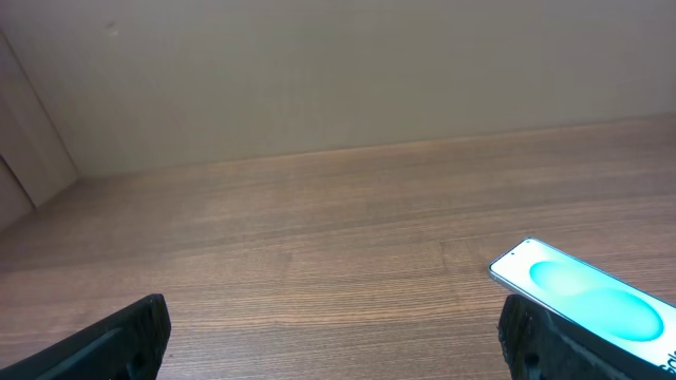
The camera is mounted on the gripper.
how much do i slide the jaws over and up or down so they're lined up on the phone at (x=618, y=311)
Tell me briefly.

8.6 inches to the right and 5.1 inches down, roughly.

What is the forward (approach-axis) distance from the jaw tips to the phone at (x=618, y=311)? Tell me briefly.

5.0 inches from the fingertips.

